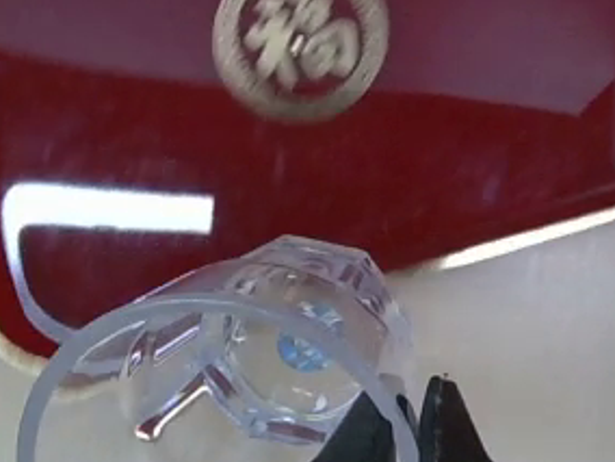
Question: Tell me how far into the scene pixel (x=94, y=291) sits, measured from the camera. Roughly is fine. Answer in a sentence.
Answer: It's about 29 cm away.

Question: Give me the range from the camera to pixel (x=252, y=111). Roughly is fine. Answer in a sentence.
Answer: The depth is 29 cm.

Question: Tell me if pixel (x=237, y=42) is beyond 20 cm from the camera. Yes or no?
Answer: Yes.

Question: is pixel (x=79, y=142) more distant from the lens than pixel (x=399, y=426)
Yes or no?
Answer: Yes.

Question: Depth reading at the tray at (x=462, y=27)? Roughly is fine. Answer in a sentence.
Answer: I'd say 28 cm.

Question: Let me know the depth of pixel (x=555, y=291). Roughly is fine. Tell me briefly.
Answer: Somewhere near 28 cm.

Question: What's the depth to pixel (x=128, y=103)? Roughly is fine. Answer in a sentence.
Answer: I'd estimate 29 cm.

